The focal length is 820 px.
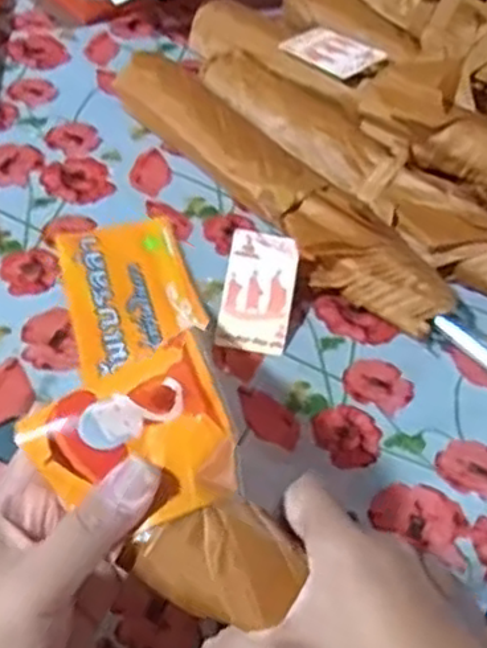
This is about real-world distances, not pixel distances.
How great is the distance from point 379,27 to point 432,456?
1.113ft

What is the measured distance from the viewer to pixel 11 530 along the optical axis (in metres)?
0.301

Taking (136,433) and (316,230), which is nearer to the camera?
(136,433)

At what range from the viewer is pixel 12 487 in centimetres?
31.6

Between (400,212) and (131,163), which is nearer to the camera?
(400,212)

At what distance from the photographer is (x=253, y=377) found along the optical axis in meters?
0.459

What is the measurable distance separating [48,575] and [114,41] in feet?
1.794

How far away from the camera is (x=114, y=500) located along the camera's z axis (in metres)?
0.278

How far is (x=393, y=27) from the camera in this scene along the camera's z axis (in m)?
0.608

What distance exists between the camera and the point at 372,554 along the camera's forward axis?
28.2cm

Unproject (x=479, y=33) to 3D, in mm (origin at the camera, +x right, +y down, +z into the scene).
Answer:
(150, -184, 544)

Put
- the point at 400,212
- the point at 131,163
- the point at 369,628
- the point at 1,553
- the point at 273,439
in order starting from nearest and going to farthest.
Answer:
the point at 369,628
the point at 1,553
the point at 273,439
the point at 400,212
the point at 131,163

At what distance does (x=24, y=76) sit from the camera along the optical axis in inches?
26.03

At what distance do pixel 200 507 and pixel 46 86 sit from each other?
470 millimetres

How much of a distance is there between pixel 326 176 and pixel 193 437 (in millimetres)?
303

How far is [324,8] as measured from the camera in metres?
0.639

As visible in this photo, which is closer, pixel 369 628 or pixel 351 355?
pixel 369 628

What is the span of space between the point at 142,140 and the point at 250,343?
0.217 metres

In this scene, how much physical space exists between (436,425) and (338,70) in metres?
0.261

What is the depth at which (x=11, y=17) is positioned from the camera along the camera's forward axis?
716 millimetres

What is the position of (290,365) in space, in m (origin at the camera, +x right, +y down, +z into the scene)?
(0.027, 0.024, 0.469)

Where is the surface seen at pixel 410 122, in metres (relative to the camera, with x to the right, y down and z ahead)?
(0.106, -0.128, 0.537)

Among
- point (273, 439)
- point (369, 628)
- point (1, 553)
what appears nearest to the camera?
point (369, 628)
